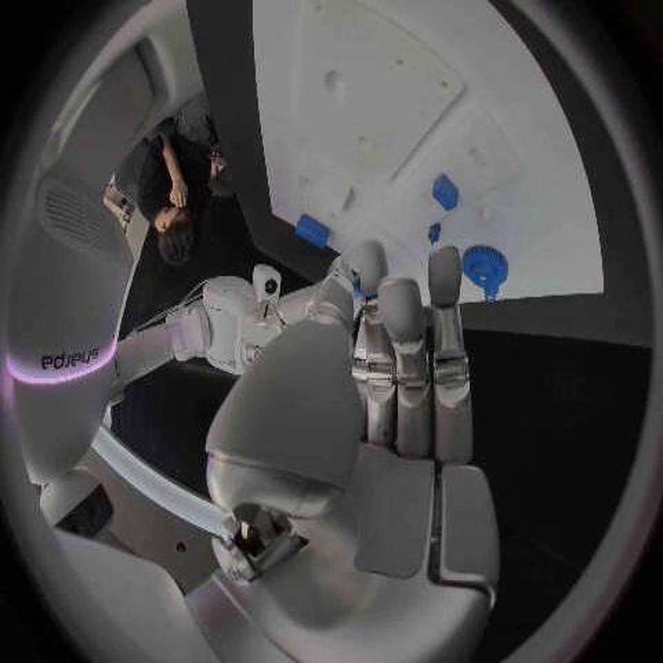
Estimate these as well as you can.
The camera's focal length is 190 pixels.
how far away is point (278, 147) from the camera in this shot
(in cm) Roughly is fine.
Around 18 cm.
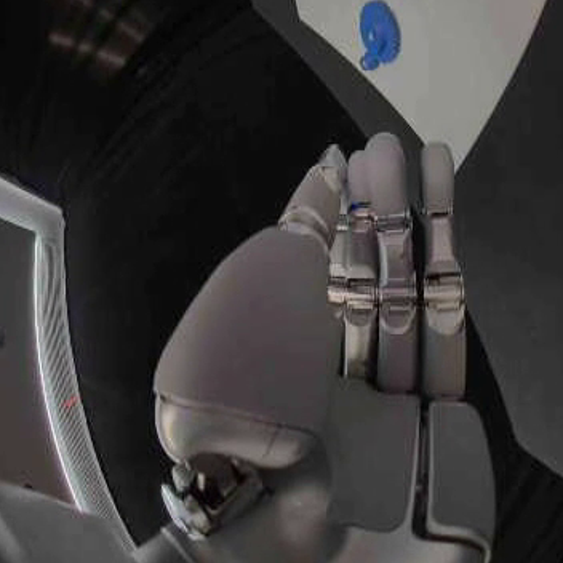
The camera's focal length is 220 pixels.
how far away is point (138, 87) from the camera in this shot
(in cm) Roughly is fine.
Around 102 cm.
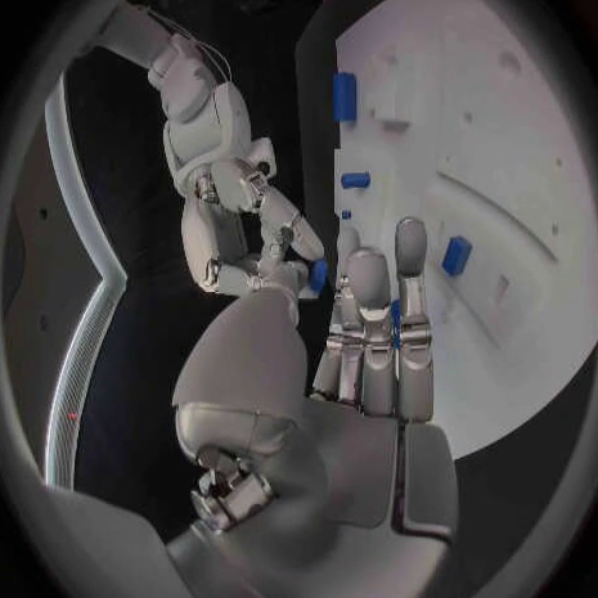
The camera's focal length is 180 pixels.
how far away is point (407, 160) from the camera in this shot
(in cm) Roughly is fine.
Around 13 cm.
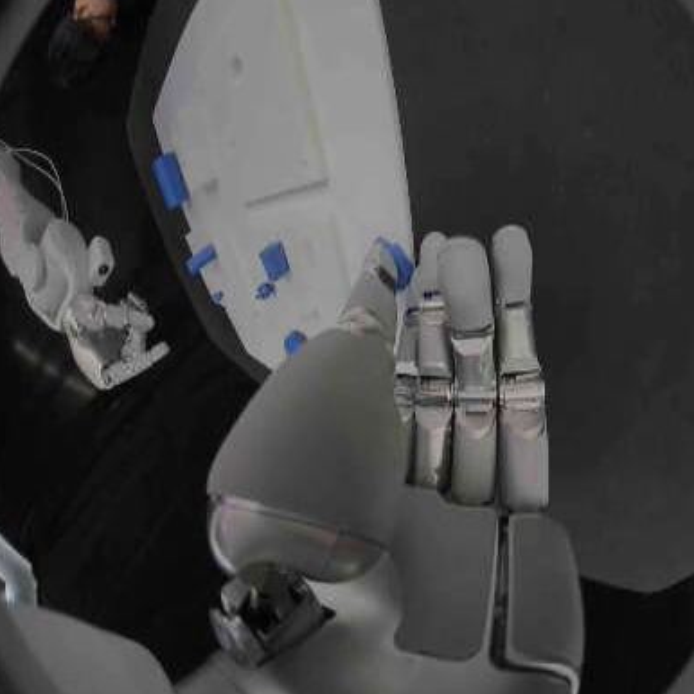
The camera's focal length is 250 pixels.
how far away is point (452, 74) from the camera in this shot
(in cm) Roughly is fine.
Around 8 cm.
